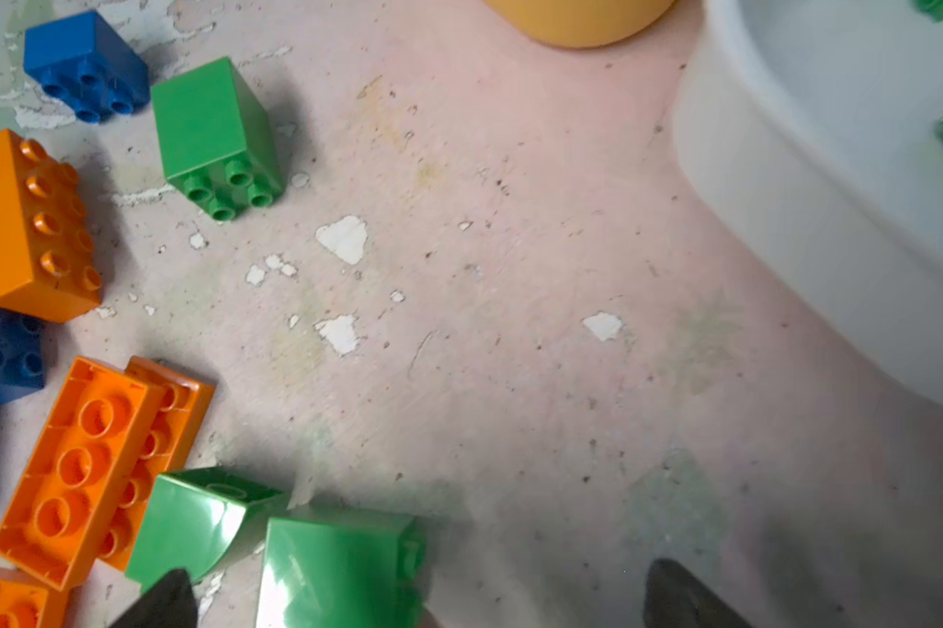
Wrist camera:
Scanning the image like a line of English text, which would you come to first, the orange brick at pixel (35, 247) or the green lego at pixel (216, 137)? the orange brick
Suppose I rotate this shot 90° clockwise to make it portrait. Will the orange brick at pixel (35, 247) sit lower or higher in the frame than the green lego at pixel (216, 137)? higher
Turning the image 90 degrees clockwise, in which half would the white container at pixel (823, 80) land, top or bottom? bottom
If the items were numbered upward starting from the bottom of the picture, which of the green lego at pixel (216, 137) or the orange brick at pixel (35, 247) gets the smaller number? the orange brick
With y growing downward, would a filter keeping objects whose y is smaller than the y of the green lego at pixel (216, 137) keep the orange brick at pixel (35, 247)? no
